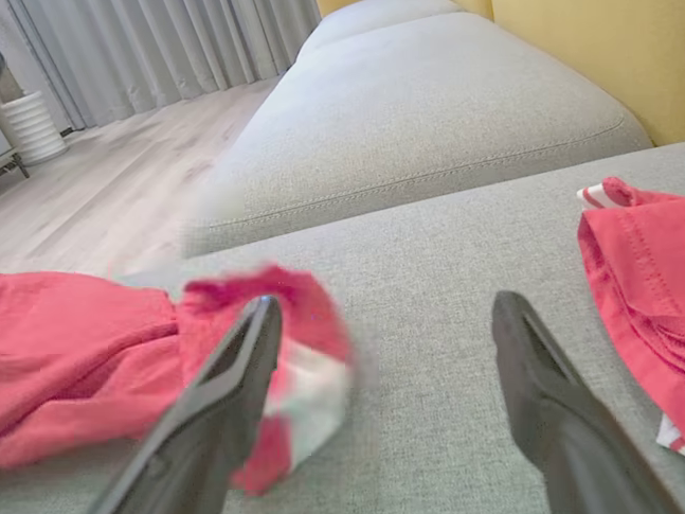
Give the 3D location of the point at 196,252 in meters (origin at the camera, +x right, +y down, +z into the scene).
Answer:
(-0.166, -0.005, 0.611)

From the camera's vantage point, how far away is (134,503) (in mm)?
64

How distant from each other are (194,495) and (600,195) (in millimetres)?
240

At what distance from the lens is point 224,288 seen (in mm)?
263

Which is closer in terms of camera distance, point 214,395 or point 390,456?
point 214,395

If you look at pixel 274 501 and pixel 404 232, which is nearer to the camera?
pixel 274 501

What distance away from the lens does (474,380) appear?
0.21 meters

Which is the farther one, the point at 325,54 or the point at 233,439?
the point at 325,54

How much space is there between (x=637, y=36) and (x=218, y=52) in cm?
336.6

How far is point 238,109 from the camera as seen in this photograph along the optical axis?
291.2 centimetres

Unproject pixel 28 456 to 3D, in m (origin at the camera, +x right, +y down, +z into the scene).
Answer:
(-0.134, 0.085, 0.227)

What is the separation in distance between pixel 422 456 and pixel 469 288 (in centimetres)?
10.5

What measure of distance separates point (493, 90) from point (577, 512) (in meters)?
0.64

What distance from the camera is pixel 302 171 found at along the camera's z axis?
0.61 metres

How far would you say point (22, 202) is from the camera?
241.9 centimetres

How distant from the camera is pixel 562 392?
0.253ft

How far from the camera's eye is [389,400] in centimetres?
21.7

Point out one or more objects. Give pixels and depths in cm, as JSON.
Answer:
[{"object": "garment", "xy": [10, 364], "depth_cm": 26.3}]
